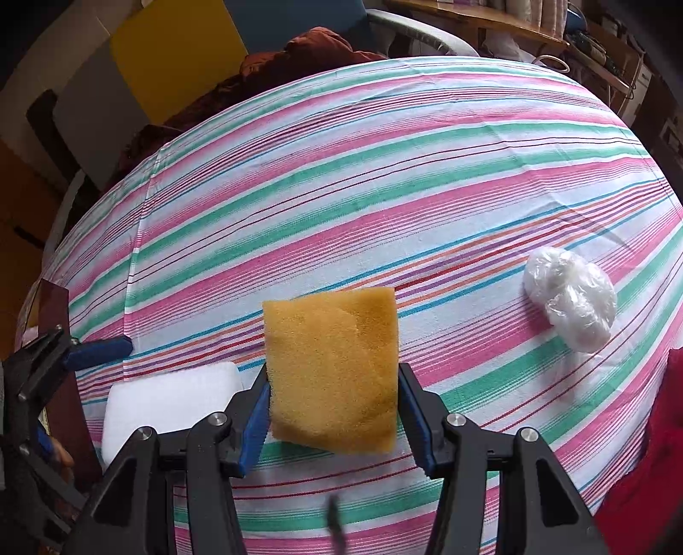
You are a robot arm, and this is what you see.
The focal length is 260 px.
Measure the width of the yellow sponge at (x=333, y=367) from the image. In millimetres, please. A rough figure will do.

In reality, the yellow sponge at (x=333, y=367) is 51 mm wide.

